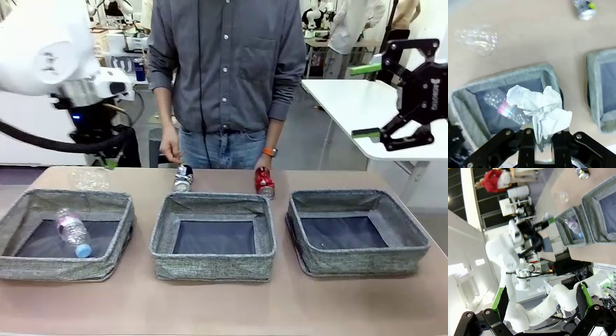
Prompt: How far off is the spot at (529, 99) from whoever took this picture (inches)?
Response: 4.7 in

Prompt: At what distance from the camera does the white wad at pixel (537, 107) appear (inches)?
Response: 4.5 in

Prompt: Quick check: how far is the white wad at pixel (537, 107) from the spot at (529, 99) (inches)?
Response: 0.4 in

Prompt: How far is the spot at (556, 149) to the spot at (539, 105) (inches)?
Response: 1.7 in

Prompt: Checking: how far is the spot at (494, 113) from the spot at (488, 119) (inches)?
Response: 1.4 in

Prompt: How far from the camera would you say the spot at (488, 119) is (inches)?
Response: 15.5 in

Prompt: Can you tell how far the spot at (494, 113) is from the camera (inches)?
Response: 15.1 in

